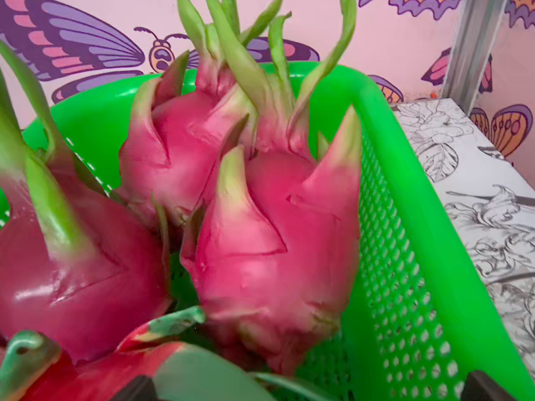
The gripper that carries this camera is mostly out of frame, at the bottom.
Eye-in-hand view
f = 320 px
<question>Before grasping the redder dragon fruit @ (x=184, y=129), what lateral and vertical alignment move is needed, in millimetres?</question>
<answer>Shift 87 mm to the left and 37 mm up.</answer>
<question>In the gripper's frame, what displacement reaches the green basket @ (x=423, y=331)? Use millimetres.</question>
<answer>The fingertips will meet the green basket @ (x=423, y=331) after a gripper-frame move of 54 mm to the right, 25 mm down and 47 mm forward.</answer>
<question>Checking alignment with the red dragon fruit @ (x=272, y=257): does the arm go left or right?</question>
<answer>Left.</answer>
